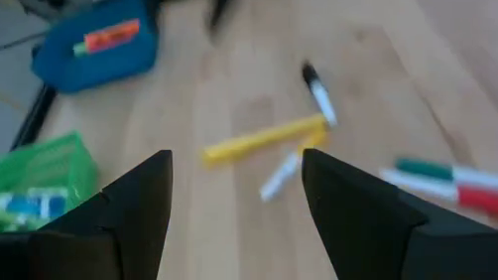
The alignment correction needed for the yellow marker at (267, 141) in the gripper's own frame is 53 mm right and 93 mm down.
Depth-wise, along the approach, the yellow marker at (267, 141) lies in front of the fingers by 201 mm.
